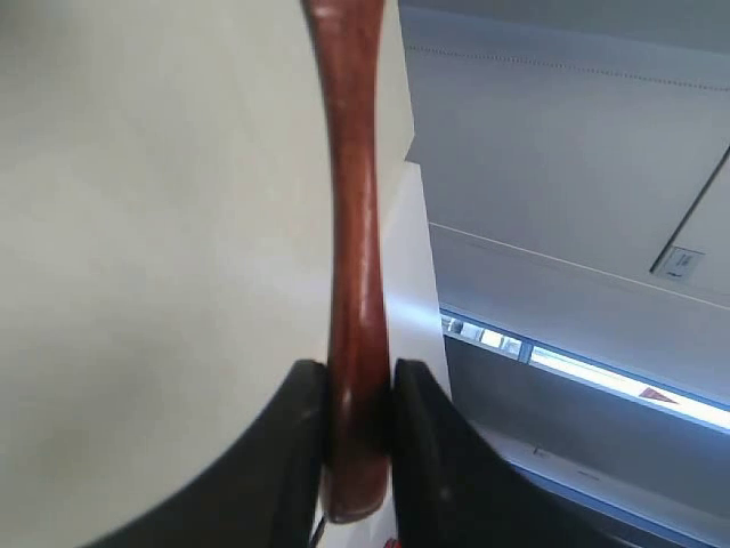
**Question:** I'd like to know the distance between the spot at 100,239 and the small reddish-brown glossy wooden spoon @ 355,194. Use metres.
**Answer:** about 0.170 metres

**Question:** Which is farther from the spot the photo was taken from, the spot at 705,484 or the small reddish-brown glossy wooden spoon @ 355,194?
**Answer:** the spot at 705,484

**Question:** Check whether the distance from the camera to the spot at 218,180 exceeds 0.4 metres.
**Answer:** no

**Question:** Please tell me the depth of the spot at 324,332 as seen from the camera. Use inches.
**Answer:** about 19.4 inches

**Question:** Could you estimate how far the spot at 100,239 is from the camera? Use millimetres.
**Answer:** about 233 millimetres

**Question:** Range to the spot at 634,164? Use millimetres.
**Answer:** about 1069 millimetres

